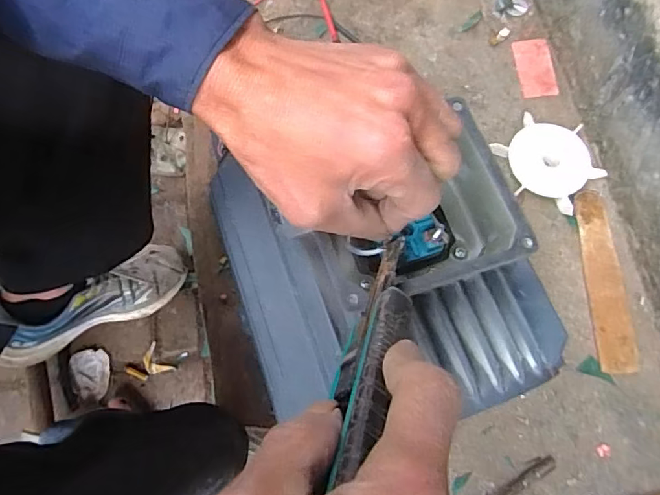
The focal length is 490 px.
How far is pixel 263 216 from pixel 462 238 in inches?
6.10

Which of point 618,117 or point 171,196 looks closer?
point 618,117

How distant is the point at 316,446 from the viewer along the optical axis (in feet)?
0.544

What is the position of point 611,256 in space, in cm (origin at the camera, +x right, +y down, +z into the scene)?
(34.4, 1.1, 59.6)

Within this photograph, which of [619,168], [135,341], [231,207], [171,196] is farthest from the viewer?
[171,196]

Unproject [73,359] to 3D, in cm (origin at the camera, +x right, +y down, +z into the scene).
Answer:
(-38.0, 16.5, 72.3)

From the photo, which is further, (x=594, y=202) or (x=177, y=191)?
(x=177, y=191)

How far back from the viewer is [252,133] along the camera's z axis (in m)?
0.224

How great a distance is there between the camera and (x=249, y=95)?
219 millimetres

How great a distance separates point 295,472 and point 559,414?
48.4 cm

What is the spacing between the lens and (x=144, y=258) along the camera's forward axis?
0.725 meters

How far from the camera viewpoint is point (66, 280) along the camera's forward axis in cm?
58.0

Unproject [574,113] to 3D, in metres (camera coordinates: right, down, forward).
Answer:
(0.326, -0.180, 0.653)

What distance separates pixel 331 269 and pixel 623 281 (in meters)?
0.433

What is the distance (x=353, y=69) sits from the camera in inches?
8.75

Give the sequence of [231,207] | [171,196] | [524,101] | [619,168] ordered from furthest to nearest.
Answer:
[171,196] > [524,101] > [619,168] > [231,207]

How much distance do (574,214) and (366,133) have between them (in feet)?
1.617

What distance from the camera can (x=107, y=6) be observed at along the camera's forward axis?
213 millimetres

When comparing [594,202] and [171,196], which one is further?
[171,196]

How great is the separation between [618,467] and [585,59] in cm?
48.7

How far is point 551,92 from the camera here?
0.670 m

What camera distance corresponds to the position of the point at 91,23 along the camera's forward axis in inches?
8.52

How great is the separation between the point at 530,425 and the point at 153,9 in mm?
530
